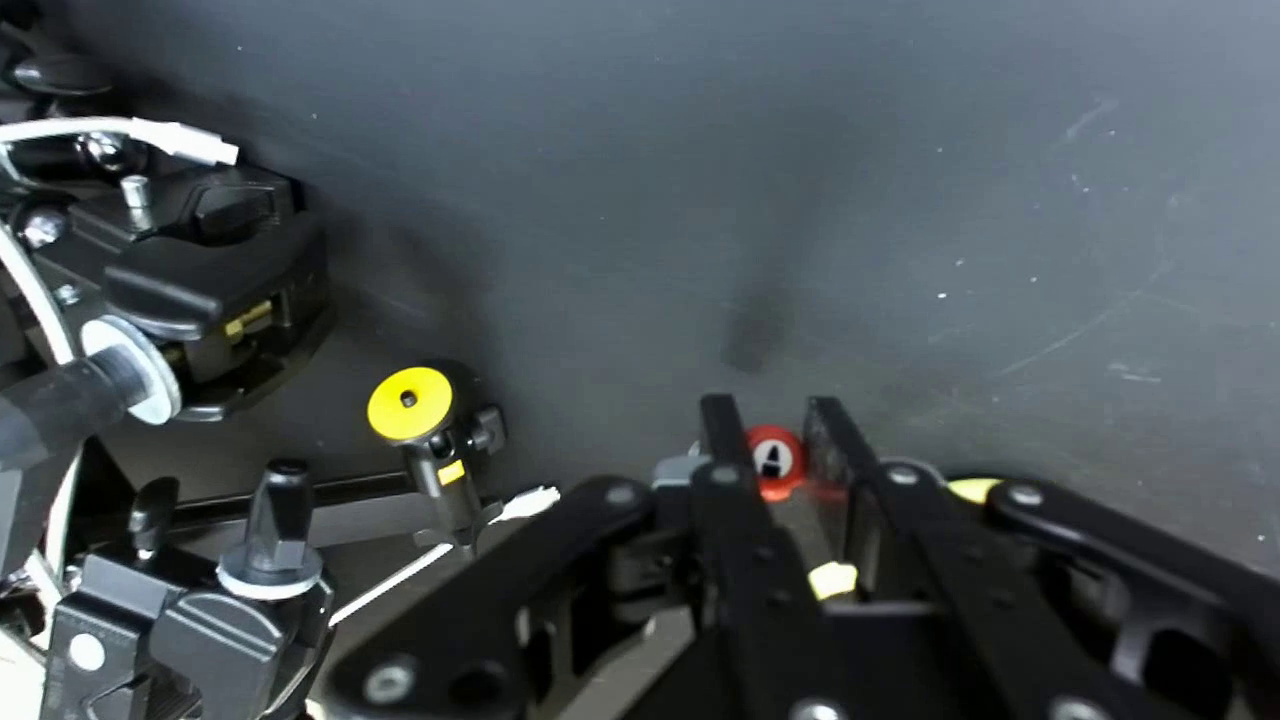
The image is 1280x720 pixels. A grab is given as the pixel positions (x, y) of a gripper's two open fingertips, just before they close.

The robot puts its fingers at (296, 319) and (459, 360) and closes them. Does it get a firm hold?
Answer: No

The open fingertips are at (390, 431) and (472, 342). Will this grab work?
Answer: No

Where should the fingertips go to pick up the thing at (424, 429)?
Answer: [[346, 364], [513, 408]]

